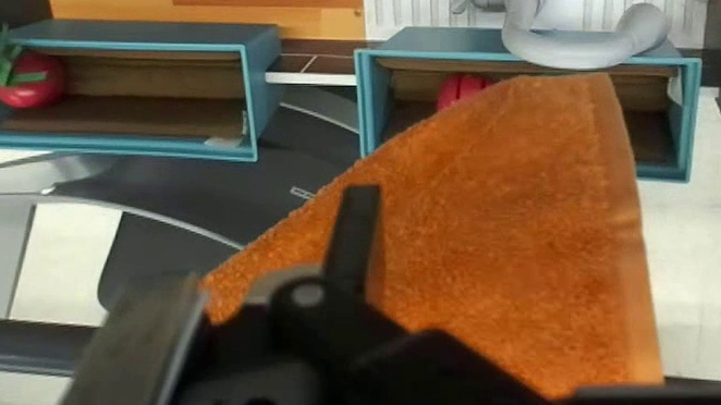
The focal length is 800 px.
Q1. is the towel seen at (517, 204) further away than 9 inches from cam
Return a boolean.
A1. true

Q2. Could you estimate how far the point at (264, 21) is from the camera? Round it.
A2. around 31 inches

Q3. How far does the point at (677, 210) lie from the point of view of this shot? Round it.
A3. around 51 inches

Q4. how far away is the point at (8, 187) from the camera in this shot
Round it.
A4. around 32 inches

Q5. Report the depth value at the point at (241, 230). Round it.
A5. around 25 inches

